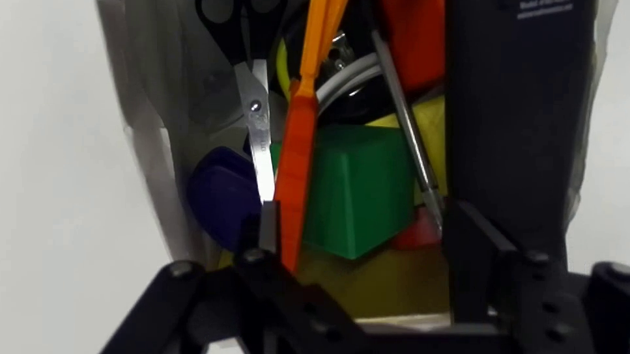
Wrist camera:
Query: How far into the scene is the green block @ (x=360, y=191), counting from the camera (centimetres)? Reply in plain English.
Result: Relative to the camera, the green block @ (x=360, y=191) sits at a depth of 19.4 centimeters.
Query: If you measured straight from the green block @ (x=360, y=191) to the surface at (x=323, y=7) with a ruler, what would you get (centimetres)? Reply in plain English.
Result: The green block @ (x=360, y=191) and the surface at (x=323, y=7) are 7.9 centimeters apart.
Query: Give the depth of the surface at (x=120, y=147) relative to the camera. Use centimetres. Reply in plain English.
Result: The range from the camera to the surface at (x=120, y=147) is 29.2 centimeters.
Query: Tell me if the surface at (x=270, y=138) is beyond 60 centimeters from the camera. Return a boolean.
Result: false
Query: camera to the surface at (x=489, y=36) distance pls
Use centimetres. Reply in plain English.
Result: The depth at the surface at (x=489, y=36) is 15.6 centimeters.
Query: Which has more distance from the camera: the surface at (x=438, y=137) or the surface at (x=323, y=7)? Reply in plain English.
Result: Of the surface at (x=323, y=7) and the surface at (x=438, y=137), the one farther from the camera is the surface at (x=438, y=137).
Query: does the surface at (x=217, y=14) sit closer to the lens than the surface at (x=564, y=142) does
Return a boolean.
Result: false
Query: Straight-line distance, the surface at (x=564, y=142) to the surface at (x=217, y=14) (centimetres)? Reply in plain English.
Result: A straight line from the surface at (x=564, y=142) to the surface at (x=217, y=14) would be 17.5 centimeters long.
